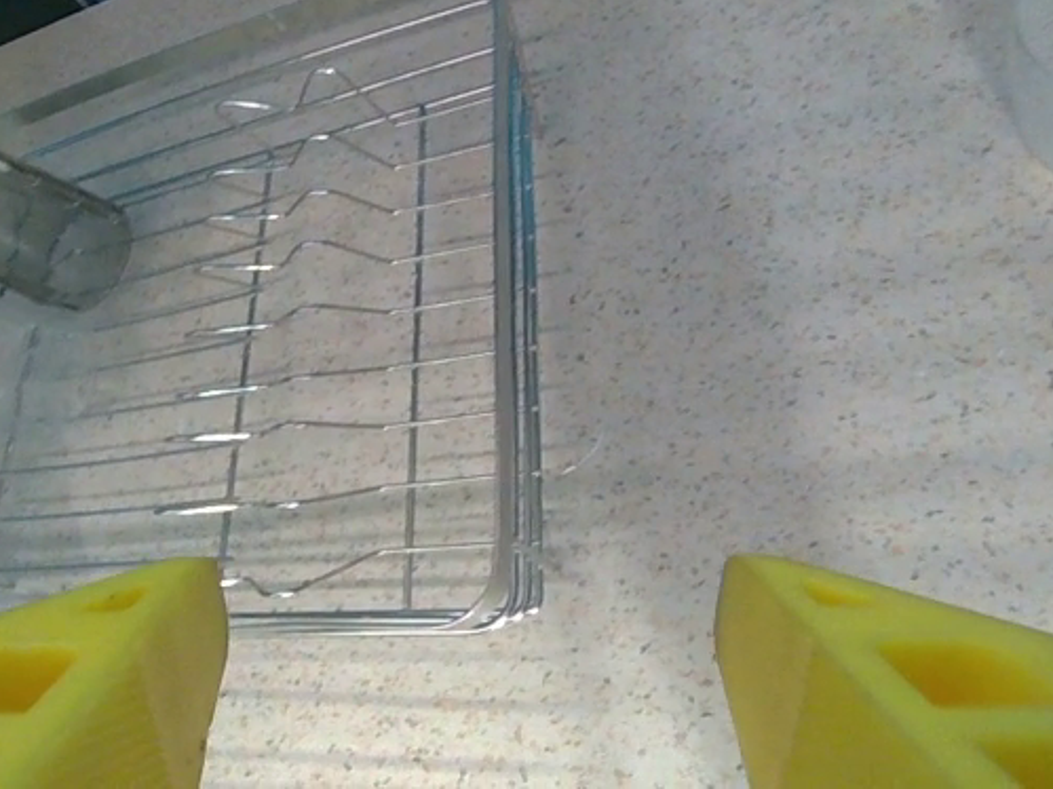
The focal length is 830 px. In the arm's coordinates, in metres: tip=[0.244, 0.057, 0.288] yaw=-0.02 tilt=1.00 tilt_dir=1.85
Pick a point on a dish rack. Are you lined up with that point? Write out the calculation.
Dish rack: at (296, 399)
Going straight down, the gripper lands at: (772, 676)
Error right in the picture ≈ -0.234 m
Error up in the picture ≈ 0.149 m
Picture right, in the arm's axes = (cos(yaw), sin(yaw)) = (cos(-0.02), sin(-0.02)) = (1.000, -0.020)
Picture up, in the arm's axes = (-sin(yaw), cos(yaw)) = (0.020, 1.000)
Move = error right × picture right + error up × picture up = -0.234 × (1.000, -0.020) + 0.149 × (0.020, 1.000) = (-0.231, 0.154) m
Target = tip + move = (0.244, 0.057) + (-0.231, 0.154) = (0.013, 0.211) m
Distance to move = √((-0.231)² + 0.154²) = 0.278 m
Lined up (within 0.02 m)? 0.278 ≥ 0.02, so no
